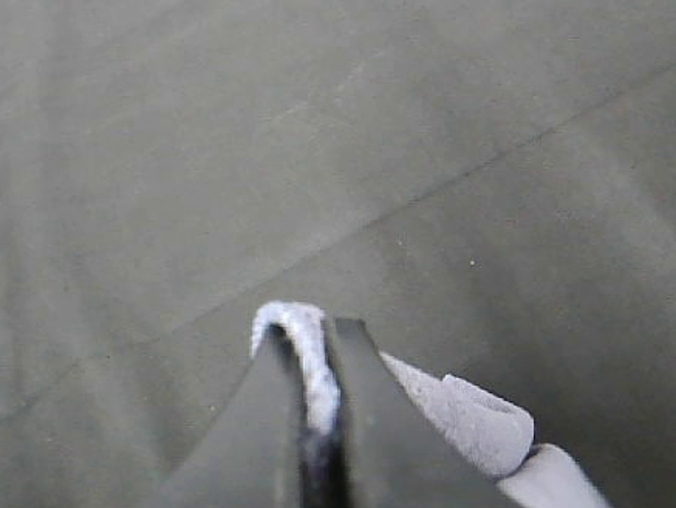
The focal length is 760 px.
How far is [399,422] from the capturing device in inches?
3.44

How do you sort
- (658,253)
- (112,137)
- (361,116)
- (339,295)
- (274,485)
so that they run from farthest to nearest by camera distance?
(112,137)
(361,116)
(339,295)
(658,253)
(274,485)

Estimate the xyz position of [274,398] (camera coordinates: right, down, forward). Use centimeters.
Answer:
(-0.8, 1.7, 9.2)

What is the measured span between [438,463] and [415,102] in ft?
1.617

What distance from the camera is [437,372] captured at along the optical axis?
46.8cm

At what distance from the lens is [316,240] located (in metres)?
0.526

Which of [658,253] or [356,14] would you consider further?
[356,14]

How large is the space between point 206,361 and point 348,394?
1.406ft

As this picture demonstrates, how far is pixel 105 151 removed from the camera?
614mm

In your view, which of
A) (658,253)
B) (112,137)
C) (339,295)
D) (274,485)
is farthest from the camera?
(112,137)

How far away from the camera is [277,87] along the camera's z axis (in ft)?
1.948

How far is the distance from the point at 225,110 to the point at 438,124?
17.3cm

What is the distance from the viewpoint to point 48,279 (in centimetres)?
57.5

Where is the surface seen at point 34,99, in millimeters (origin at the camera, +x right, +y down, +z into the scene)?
(-271, -137, 664)

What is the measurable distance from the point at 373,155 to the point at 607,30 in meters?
0.185

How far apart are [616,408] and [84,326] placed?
0.352 m

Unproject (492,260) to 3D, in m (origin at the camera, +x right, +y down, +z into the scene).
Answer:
(0.097, 0.004, 0.487)

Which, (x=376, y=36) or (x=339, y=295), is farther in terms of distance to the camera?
(x=376, y=36)

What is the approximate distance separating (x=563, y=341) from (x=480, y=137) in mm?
151

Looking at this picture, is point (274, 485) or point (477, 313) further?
point (477, 313)

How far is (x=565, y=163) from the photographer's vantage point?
0.501 m

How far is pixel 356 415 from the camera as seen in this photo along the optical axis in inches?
3.53

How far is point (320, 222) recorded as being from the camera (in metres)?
0.532
